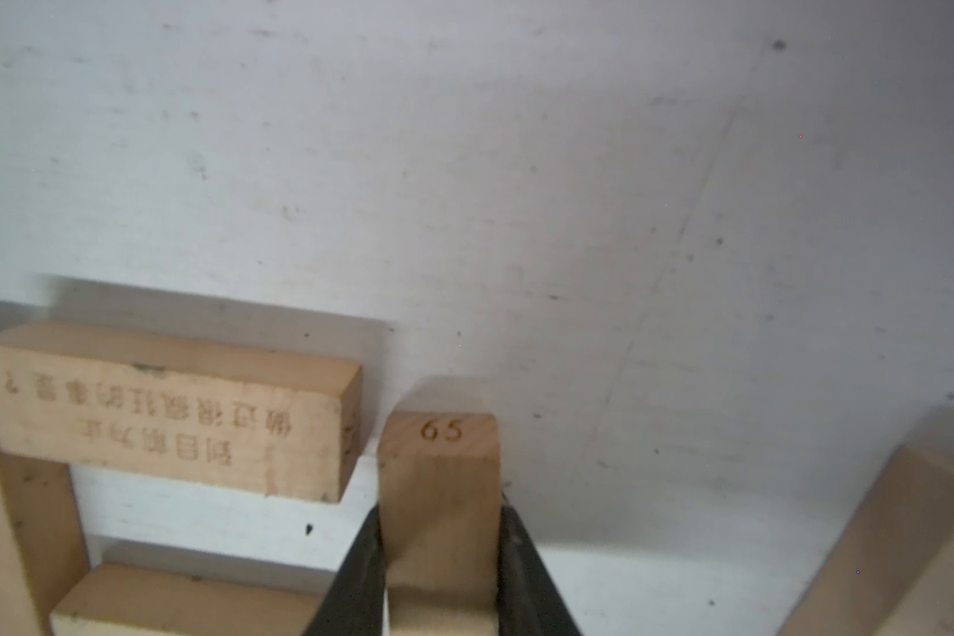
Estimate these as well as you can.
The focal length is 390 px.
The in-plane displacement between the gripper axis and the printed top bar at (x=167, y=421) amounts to 0.05m left and 0.04m up.
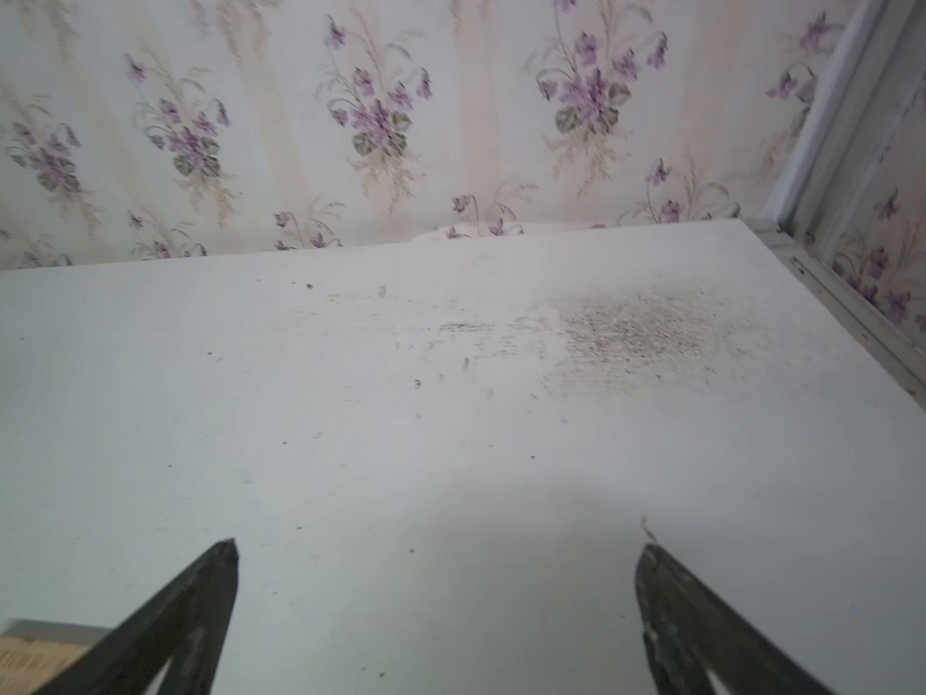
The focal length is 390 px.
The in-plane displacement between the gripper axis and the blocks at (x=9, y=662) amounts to 0.20m left and 0.12m down.
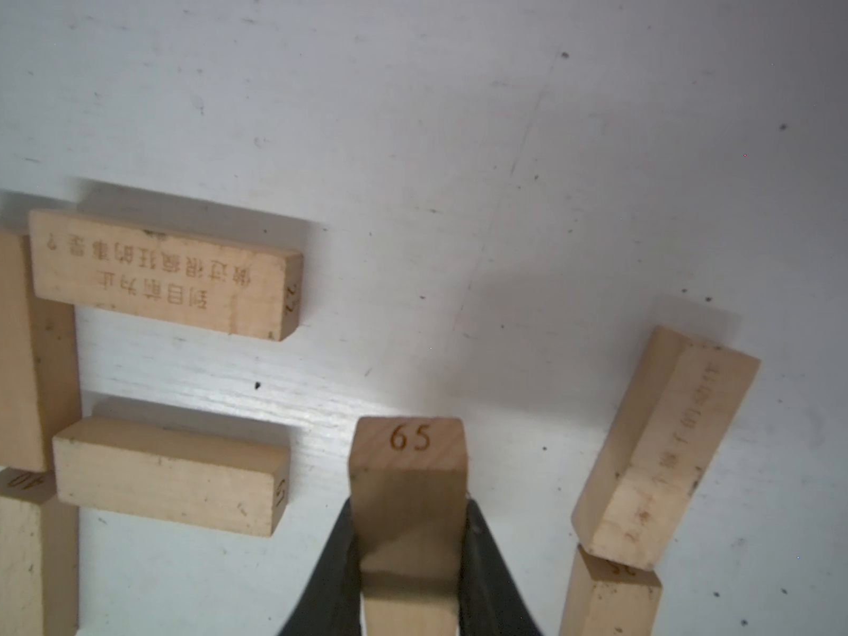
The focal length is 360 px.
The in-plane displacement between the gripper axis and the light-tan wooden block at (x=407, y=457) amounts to 0.00m left and 0.03m up.
